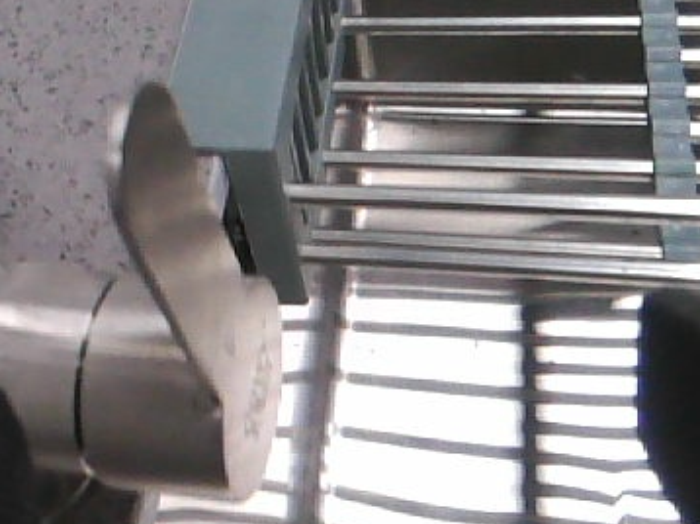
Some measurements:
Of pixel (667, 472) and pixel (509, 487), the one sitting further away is pixel (509, 487).
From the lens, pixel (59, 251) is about twenty-seven centimetres away.
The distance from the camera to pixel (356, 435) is forty-one centimetres.
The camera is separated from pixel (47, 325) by seventeen centimetres.
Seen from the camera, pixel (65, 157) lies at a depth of twenty-nine centimetres.
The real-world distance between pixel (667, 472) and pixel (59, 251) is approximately nineteen centimetres.
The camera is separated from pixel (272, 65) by twenty-nine centimetres.
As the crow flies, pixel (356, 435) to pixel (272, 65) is eighteen centimetres.
